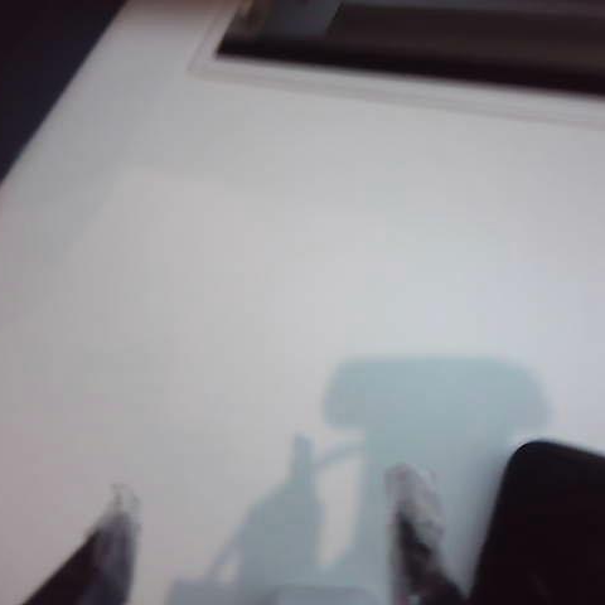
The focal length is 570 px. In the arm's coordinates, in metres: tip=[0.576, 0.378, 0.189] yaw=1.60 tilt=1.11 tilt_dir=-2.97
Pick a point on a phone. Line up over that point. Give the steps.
Phone: at (595, 531)
Going straight down, the gripper lands at: (394, 591)
Error right in the picture: about 0.070 m
Error up in the picture: about 0.017 m
Picture right, in the arm's axes = (cos(yaw), sin(yaw)) = (cos(1.60), sin(1.60)) = (-0.029, 1.000)
Picture up, in the arm's axes = (-sin(yaw), cos(yaw)) = (-1.000, -0.029)
Move = error right * picture right + error up * picture up = 0.070 * (-0.029, 1.000) + 0.017 * (-1.000, -0.029) = (-0.019, 0.070) m
Goal = tip + move = (0.576, 0.378) + (-0.019, 0.070) = (0.557, 0.448) m
Distance to move = sqrt((-0.019)^2 + 0.070^2) = 0.073 m
Already lined up (within 0.02 m)? 0.073 >= 0.02, so no
